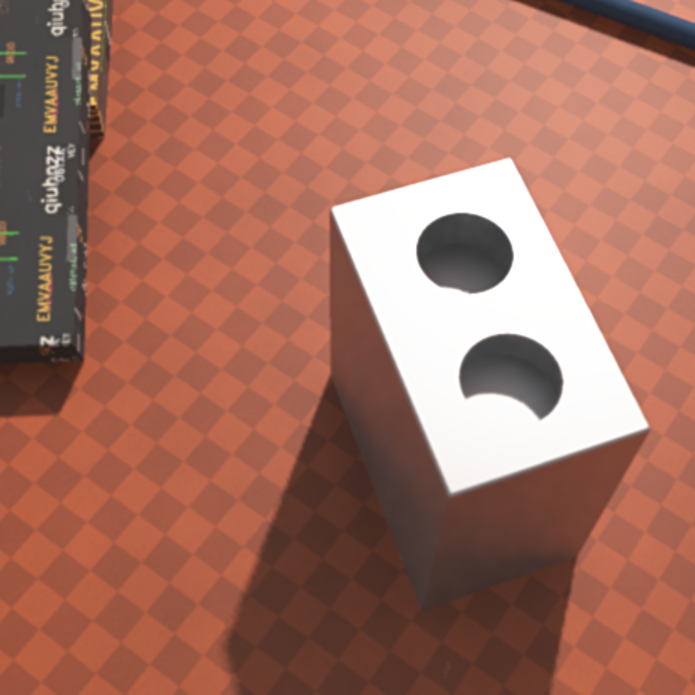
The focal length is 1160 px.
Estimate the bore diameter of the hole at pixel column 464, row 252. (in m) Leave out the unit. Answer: 0.020
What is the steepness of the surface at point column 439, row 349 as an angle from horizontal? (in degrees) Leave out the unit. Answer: 0
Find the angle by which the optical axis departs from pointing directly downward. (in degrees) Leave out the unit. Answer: 29
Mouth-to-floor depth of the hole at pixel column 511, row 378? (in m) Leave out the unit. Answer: 0.009
